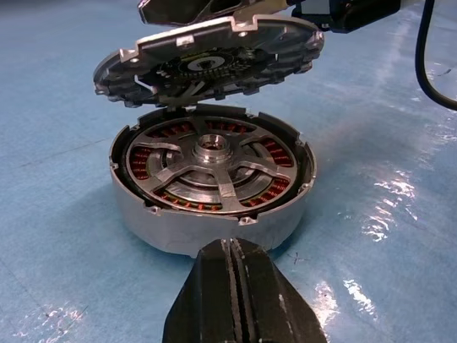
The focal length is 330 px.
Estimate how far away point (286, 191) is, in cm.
13.9
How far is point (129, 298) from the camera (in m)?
0.133
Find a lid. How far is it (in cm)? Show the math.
Position in the image: (219, 58)
Opposite edges: (94, 81), (323, 40)
Size in pixels = √((323 − 94)² + (81 − 40)²) = 233 px
True size ≈ 8.1 cm
Depth = focal length × true size ÷ size in pixels = 330 × 8.1 ÷ 233 = 11.5 cm
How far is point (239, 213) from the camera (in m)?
0.128
